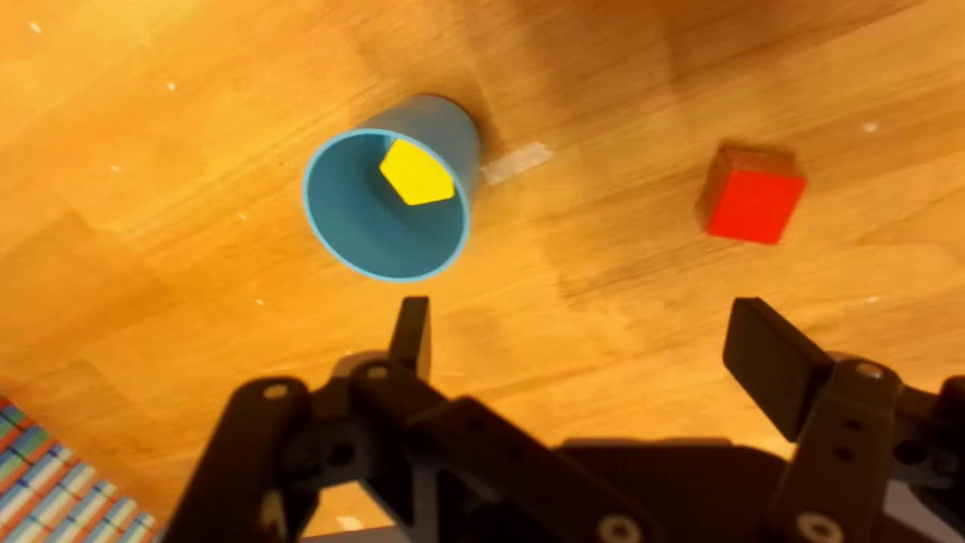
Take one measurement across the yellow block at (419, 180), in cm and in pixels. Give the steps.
Real size ≈ 3.7 cm
Opposite edges: (389, 148), (439, 201)
Size in the image = √((439 − 389)² + (201 − 148)²) = 73 px
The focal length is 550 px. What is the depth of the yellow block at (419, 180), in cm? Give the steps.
Distance = focal length × real size / size in the image = 550 × 3.7 / 73 = 27.9 cm
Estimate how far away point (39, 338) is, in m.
0.481
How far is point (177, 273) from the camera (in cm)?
40.6
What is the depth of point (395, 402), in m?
0.104
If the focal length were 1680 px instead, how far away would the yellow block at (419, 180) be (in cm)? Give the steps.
Distance = focal length × real size / size in the image = 1680 × 3.7 / 73 = 85.2 cm
